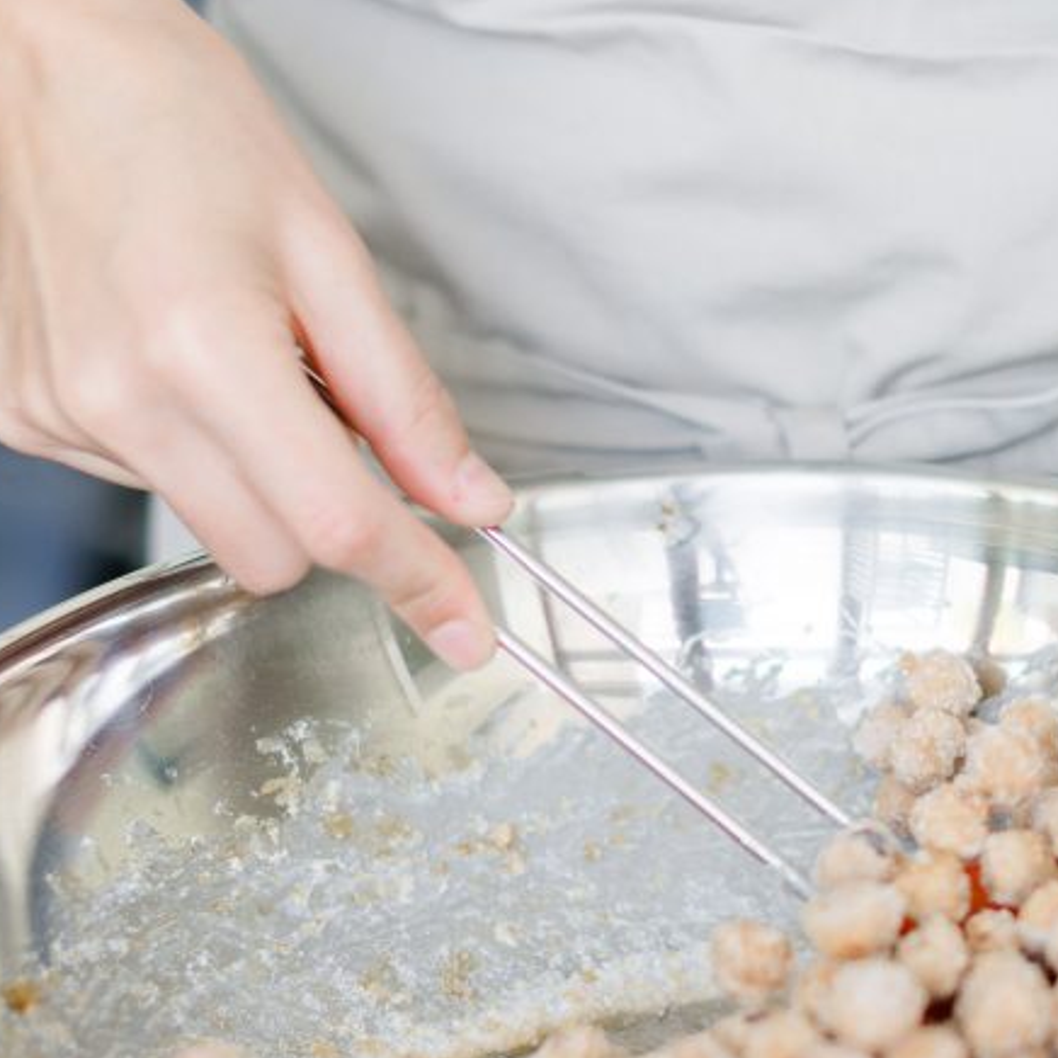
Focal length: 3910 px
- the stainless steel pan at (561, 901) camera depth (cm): 86.9
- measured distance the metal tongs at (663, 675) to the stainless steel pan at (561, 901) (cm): 6.6
